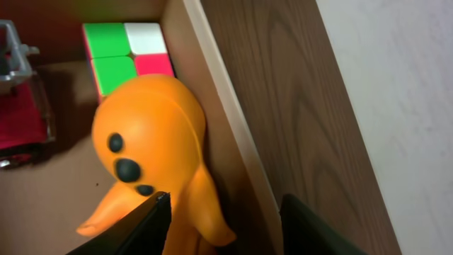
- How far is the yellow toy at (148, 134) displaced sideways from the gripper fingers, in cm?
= 3.9 left
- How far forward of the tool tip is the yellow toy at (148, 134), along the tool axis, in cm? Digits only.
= 3.4
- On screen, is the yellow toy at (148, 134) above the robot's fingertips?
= yes
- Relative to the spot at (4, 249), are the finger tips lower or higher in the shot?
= higher
